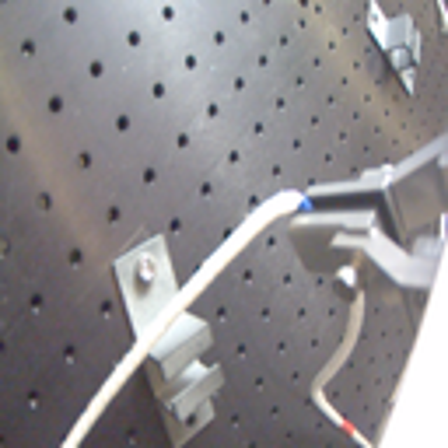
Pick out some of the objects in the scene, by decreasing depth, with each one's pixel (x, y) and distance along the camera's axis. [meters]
silver metal bracket: [400, 40], 0.298 m
silver metal bracket: [183, 386], 0.181 m

